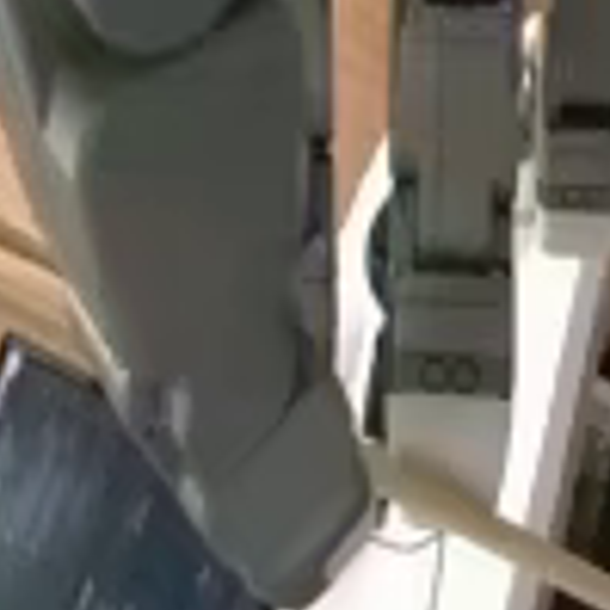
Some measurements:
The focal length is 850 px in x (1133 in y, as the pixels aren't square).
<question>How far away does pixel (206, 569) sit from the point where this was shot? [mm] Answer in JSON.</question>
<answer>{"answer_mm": 851}</answer>
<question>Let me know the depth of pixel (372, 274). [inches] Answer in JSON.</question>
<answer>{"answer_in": 36.6}</answer>
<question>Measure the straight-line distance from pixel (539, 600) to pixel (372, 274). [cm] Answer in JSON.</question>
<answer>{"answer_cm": 43.9}</answer>
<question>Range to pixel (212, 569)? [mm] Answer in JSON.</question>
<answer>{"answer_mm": 851}</answer>
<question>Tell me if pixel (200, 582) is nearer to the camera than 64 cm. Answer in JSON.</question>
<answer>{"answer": false}</answer>
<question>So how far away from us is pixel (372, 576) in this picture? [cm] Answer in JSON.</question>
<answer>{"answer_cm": 85.2}</answer>
